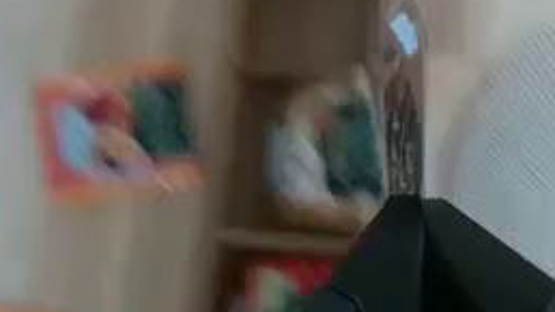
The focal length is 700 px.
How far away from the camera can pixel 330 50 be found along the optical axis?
357 mm

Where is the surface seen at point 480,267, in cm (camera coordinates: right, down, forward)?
(2.3, 1.3, 7.9)

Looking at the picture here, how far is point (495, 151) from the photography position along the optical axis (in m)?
0.341

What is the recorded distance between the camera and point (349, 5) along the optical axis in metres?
0.357

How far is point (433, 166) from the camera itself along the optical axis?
350 millimetres

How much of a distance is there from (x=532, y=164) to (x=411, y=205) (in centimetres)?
25.9

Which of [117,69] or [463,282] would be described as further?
[117,69]

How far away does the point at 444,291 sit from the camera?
84 mm

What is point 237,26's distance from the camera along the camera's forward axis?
36.7 centimetres

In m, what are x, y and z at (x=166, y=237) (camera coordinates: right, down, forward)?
(-0.054, 0.040, 0.357)

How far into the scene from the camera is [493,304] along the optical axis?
70 millimetres

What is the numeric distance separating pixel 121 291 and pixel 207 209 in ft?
0.186

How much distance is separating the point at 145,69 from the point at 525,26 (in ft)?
0.659

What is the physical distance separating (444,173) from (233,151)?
4.23 inches

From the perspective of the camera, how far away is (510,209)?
336 mm

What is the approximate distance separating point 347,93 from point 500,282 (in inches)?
9.22

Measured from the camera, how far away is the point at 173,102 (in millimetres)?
361

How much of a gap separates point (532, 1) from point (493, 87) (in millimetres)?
55

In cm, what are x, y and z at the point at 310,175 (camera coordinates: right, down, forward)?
(1.6, 0.8, 31.6)
